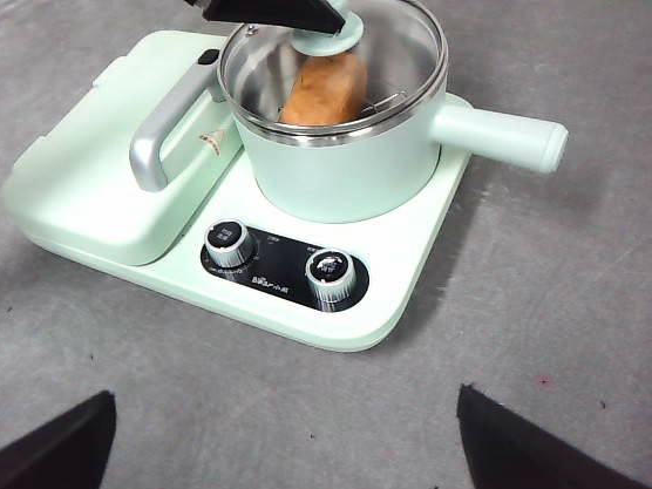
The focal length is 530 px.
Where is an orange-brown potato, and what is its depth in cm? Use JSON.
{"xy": [327, 94], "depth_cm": 36.9}
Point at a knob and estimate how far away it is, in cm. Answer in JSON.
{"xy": [330, 269], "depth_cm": 36.0}
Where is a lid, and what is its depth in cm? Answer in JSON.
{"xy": [402, 52], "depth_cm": 38.6}
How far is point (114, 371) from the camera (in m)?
0.426
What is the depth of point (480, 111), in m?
0.350
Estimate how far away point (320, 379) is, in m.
0.389
